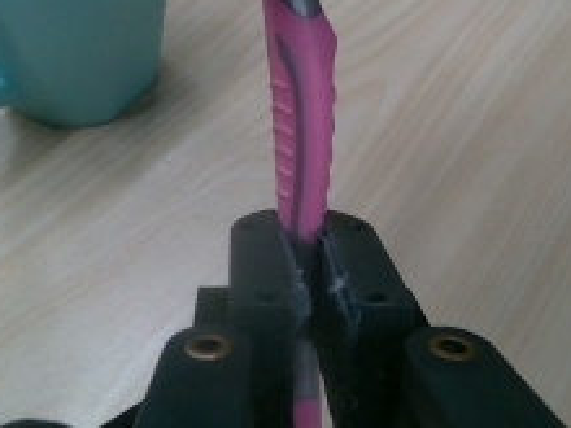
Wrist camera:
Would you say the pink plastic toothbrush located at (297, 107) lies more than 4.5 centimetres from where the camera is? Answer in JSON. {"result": true}
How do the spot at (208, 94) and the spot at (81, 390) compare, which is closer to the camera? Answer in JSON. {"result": "spot at (81, 390)"}
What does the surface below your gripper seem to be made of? It seems to be made of light-coloured wood or a wood-effect laminate.
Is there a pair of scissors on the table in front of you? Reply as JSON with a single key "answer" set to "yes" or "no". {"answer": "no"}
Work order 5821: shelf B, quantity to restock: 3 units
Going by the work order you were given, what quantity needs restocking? 3 units
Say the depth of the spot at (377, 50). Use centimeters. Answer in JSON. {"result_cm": 29.2}
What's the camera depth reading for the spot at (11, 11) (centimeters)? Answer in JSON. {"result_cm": 17.5}
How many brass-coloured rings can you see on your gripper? There are two brass-coloured rings.
